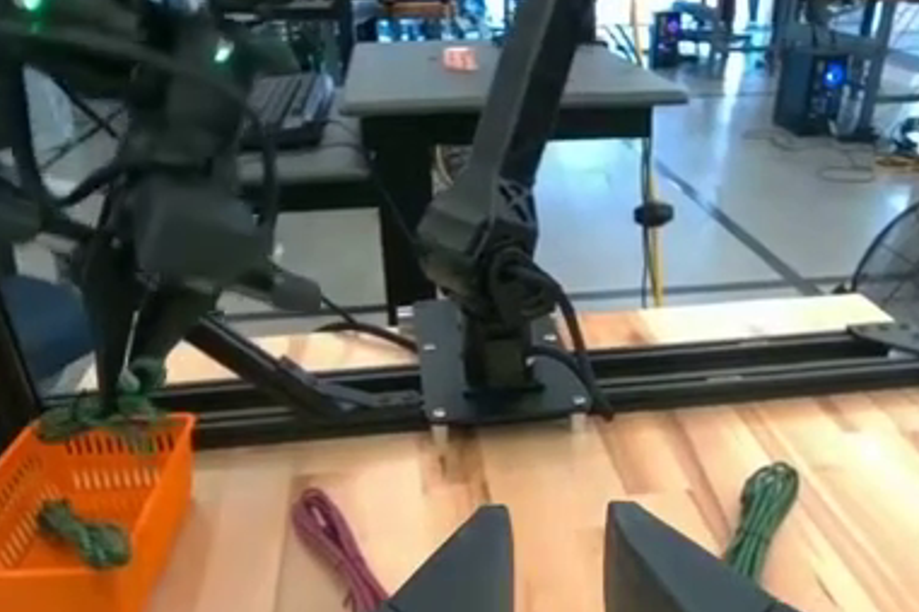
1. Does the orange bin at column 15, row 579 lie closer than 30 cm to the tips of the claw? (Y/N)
N
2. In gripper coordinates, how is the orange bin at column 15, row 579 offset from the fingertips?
left by 26.1 cm, down by 17.6 cm and forward by 25.5 cm
